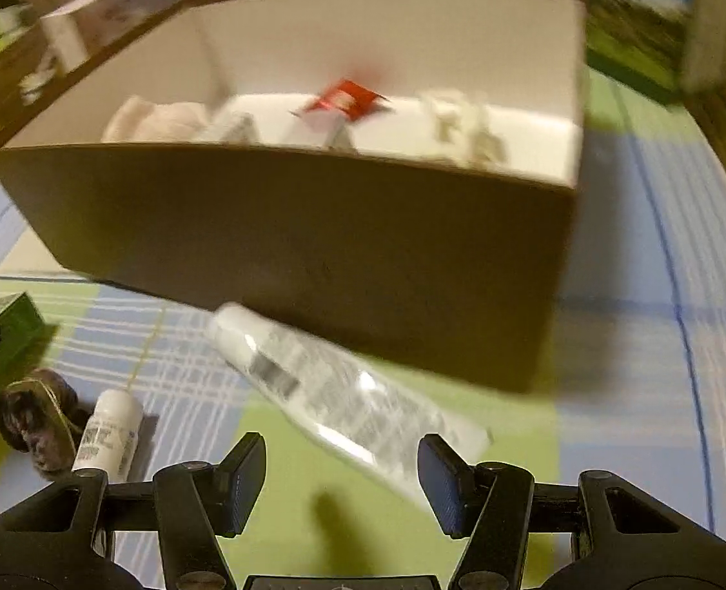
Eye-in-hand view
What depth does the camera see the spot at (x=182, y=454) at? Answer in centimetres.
21.4 cm
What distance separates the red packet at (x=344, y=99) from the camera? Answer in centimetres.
36.2 cm
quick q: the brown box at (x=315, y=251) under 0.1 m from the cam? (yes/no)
no
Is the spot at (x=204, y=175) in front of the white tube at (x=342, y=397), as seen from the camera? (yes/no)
yes
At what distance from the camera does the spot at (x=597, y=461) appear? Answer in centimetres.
18.4 cm
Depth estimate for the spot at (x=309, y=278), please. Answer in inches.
7.9 in
